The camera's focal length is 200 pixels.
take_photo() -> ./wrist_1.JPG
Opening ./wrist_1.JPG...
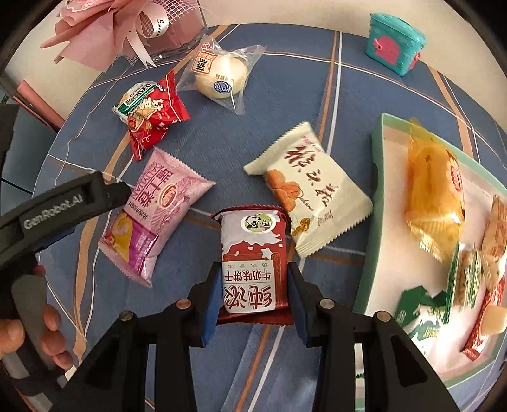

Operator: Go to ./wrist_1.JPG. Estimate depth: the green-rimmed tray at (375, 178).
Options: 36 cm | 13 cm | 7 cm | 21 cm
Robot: 13 cm
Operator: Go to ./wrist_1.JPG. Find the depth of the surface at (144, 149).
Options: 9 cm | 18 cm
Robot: 18 cm
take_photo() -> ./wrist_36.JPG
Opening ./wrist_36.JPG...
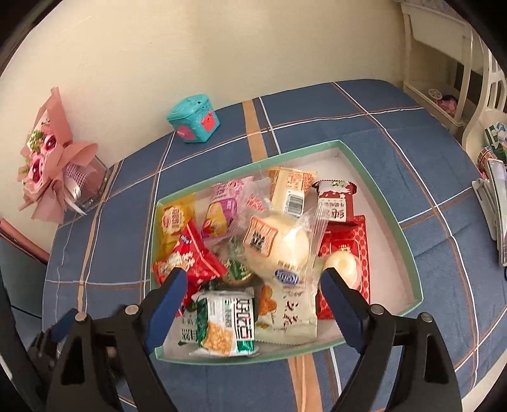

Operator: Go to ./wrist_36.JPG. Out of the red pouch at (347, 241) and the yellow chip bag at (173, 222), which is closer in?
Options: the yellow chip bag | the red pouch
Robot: the red pouch
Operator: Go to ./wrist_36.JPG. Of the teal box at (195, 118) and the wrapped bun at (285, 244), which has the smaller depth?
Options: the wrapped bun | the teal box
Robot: the wrapped bun
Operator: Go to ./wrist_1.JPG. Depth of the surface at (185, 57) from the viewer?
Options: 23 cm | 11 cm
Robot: 23 cm
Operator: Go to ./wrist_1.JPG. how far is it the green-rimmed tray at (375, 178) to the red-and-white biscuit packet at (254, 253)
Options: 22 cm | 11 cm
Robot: 11 cm
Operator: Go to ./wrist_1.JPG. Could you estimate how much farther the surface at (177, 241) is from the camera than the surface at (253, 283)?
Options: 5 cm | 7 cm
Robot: 5 cm
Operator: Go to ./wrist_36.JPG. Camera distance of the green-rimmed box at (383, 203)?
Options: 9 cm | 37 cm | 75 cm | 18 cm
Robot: 18 cm
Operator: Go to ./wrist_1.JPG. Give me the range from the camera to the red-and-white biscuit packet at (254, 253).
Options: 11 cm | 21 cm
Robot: 11 cm
